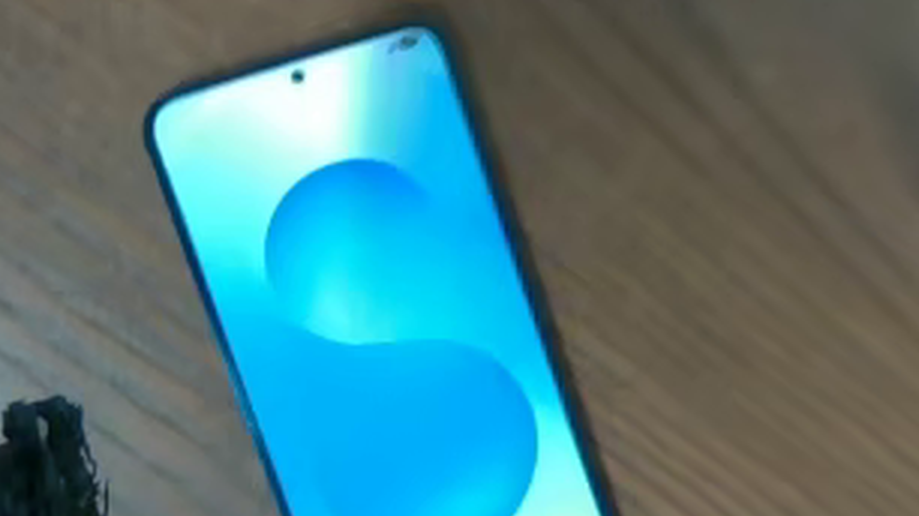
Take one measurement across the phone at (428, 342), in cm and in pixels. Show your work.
Physical span ≈ 7.5 cm
Edges: (241, 409), (539, 304)
Span in the image = √((539 − 241)² + (409 − 304)²) = 316 px
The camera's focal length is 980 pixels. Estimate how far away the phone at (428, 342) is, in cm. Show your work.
Distance = focal length × physical span / span in the image = 980 × 7.5 / 316 = 23.3 cm
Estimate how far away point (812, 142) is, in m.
0.282
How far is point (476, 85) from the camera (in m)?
0.253
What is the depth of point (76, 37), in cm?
22.6
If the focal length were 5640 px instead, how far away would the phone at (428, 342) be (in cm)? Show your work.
Distance = focal length × physical span / span in the image = 5640 × 7.5 / 316 = 133.9 cm
